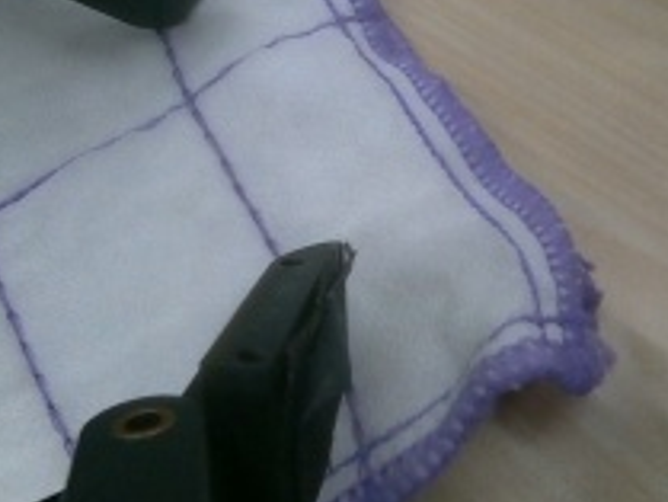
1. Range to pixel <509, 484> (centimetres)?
Approximately 11.7 centimetres.
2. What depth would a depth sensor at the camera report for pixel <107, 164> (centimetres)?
That's 13.7 centimetres.
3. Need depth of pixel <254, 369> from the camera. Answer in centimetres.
Around 6.9 centimetres.
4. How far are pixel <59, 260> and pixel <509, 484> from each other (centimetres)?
Looks like 8.7 centimetres.
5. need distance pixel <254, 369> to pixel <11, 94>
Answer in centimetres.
roughly 12.0 centimetres
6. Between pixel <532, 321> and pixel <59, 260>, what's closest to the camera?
Closer: pixel <532, 321>
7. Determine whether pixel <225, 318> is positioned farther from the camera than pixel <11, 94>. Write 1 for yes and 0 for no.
0
